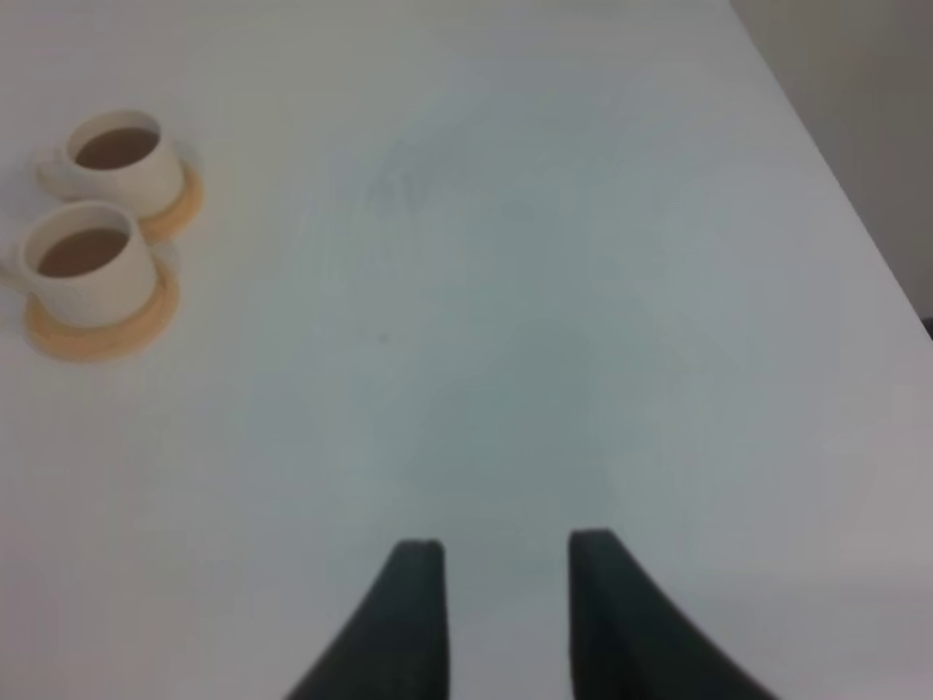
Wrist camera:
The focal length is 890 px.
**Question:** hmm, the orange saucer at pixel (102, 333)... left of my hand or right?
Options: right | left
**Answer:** left

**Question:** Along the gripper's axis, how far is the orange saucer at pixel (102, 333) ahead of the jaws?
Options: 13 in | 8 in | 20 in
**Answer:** 13 in

